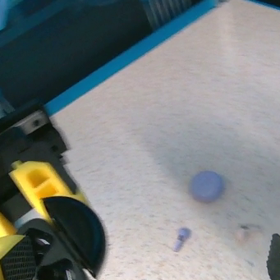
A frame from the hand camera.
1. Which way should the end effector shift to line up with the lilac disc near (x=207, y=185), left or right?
right
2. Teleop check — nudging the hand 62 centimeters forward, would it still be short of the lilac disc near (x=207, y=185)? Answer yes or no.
no
